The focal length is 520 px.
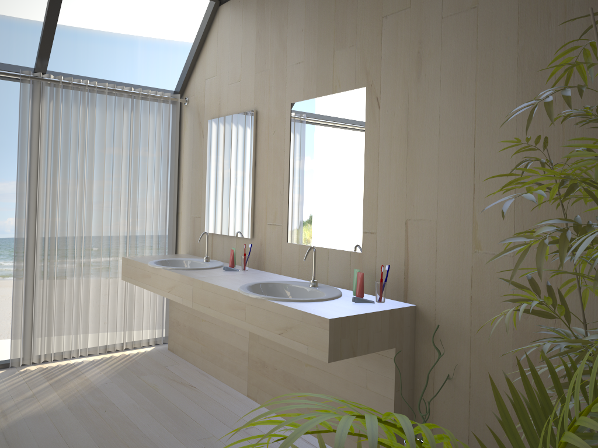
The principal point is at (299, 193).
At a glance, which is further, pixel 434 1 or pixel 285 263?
pixel 285 263

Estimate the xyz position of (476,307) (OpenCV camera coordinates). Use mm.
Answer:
(734, 473, 2140)

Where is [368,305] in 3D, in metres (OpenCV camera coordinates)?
(0.32, 0.51, 2.34)

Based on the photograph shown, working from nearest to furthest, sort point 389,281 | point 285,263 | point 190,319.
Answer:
1. point 389,281
2. point 285,263
3. point 190,319

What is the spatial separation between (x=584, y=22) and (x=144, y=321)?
3652 millimetres

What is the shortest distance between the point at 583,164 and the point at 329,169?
5.64 ft

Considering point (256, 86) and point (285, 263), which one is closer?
point (285, 263)

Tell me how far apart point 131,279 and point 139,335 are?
599 millimetres

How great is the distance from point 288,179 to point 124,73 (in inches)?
466

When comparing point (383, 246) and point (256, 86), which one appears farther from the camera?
point (256, 86)

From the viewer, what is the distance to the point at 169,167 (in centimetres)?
431

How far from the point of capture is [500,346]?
205cm

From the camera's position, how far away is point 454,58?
2263 mm

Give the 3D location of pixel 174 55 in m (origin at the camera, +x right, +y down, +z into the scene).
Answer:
(-3.39, -3.78, 14.14)

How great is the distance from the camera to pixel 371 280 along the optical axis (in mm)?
2613

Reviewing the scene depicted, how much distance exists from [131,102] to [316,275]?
2.16 meters

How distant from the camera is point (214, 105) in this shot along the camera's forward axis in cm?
398

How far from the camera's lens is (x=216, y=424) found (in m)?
2.83

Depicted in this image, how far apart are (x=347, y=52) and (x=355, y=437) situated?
6.45 ft

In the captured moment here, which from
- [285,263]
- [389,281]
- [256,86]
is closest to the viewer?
[389,281]

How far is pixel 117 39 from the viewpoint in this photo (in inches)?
537

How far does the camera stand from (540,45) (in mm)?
1958

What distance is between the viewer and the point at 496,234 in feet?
6.81
